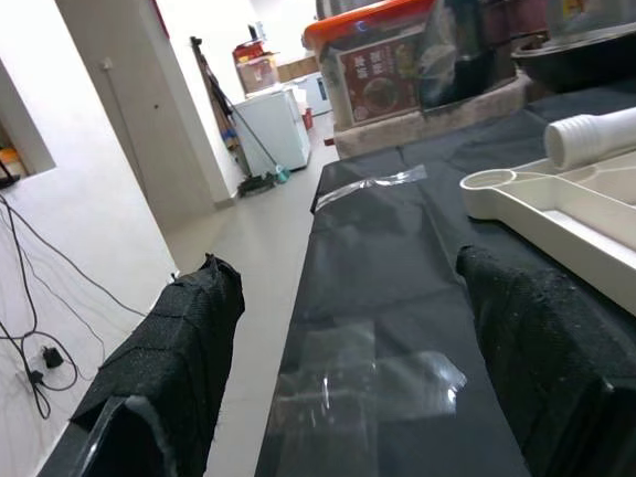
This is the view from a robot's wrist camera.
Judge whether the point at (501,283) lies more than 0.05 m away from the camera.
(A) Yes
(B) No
A
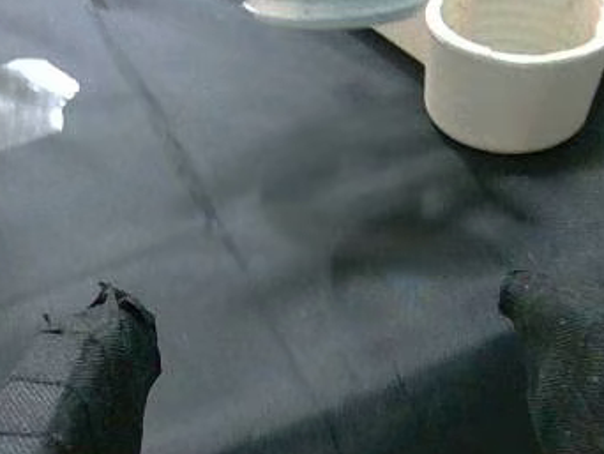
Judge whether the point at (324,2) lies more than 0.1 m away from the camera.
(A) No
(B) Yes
B
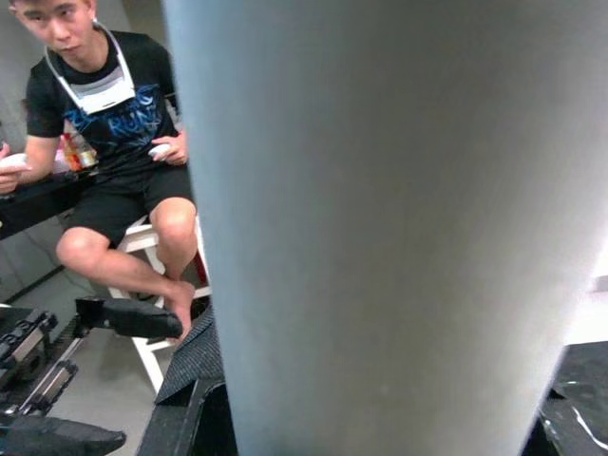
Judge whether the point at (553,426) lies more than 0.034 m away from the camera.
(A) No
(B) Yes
B
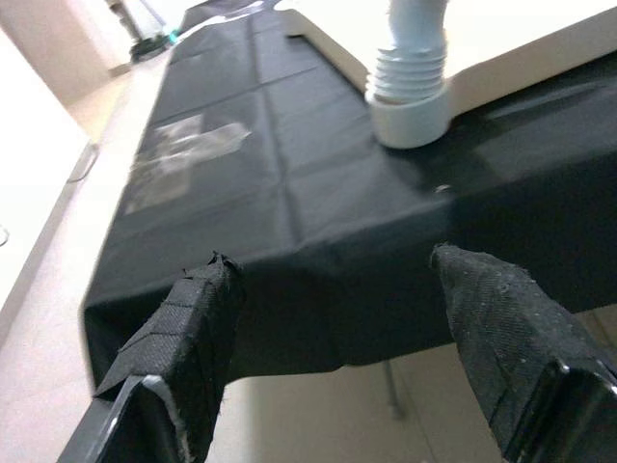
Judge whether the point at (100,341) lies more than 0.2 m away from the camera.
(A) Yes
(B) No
A
